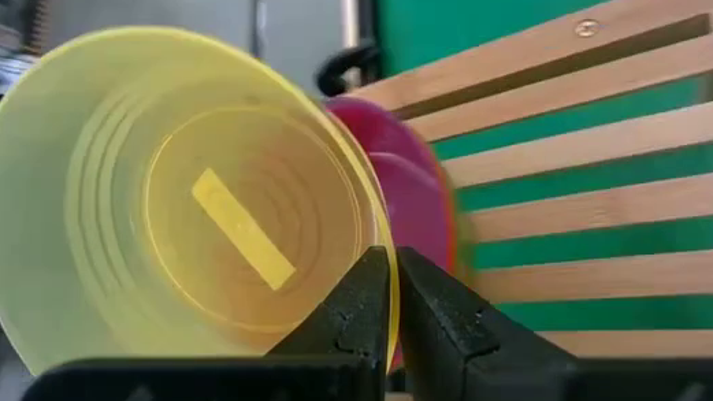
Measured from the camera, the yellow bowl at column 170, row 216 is 15 centimeters away.
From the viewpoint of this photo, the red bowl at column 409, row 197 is 16 centimeters away.
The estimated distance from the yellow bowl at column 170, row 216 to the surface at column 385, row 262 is 9 centimeters.
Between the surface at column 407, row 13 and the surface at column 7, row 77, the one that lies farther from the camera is the surface at column 7, row 77.
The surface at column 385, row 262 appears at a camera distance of 9 centimeters.
